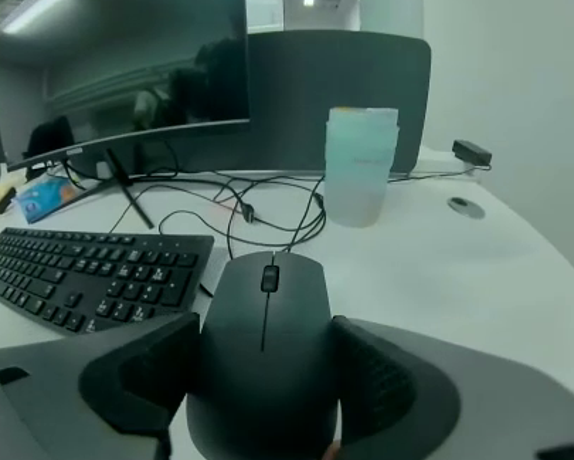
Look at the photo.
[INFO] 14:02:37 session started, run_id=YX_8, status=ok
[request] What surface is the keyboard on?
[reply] A white desk
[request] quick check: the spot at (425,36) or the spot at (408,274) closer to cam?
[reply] The closer one is the spot at (408,274).
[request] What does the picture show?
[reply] A gripper holds a dark computer mouse over a white desk with a keyboard, a monitor, tangled black cables and a pale blue-green cup.
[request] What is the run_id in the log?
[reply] The run_id is YX_8.
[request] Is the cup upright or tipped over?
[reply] Upright
